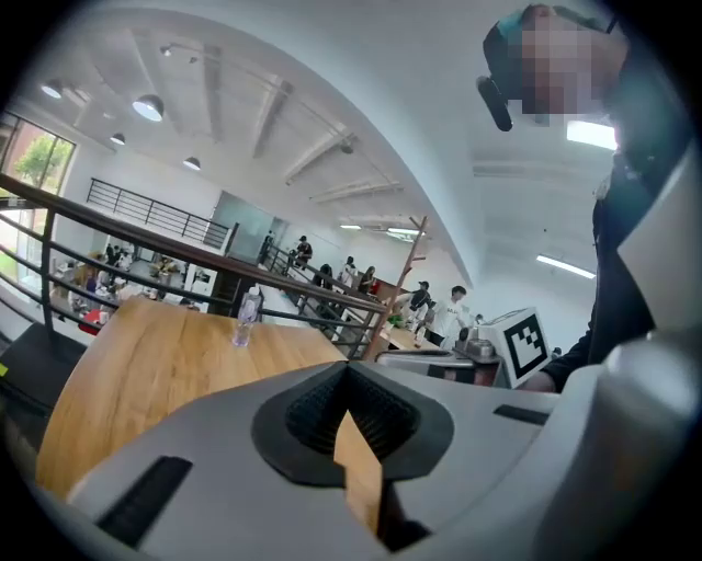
Input: Depth estimate for point x=248, y=324, please. Use a full sentence.
Output: Point x=248, y=324 lies at roughly 54 cm from the camera.
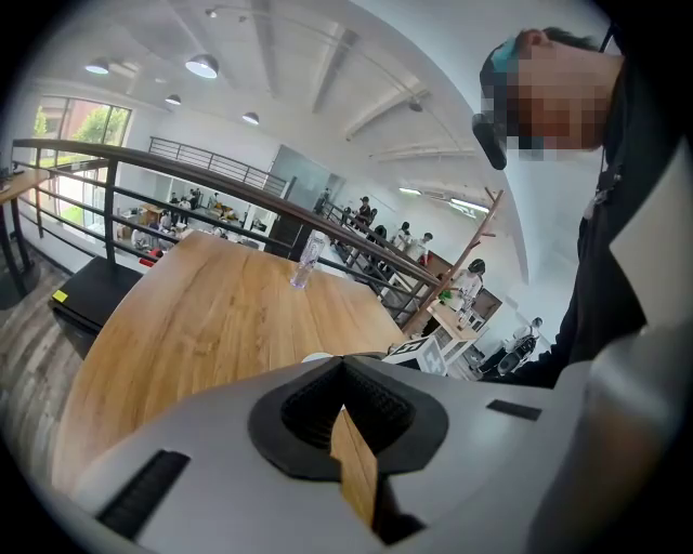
Input: Depth estimate for point x=388, y=177, please. Use a full sentence.
Output: Point x=388, y=177 lies at roughly 540 cm from the camera.
